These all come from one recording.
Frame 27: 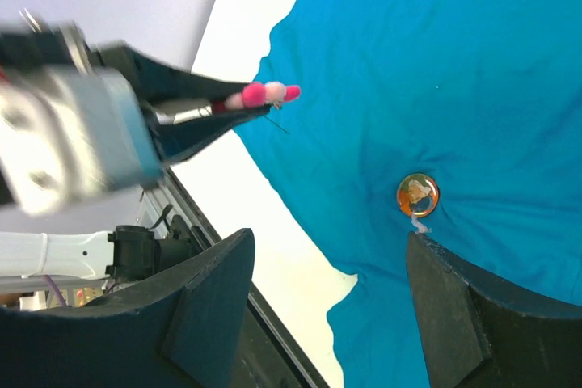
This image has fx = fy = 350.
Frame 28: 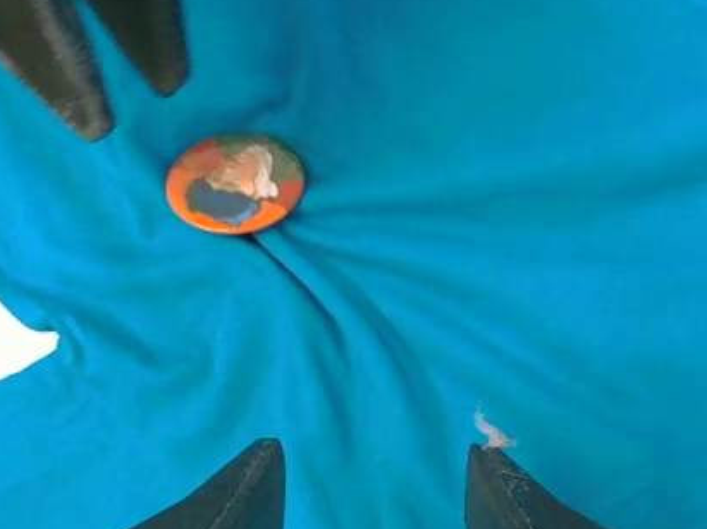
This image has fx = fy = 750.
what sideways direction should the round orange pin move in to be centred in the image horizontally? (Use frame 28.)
Right.
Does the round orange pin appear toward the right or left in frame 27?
Right.
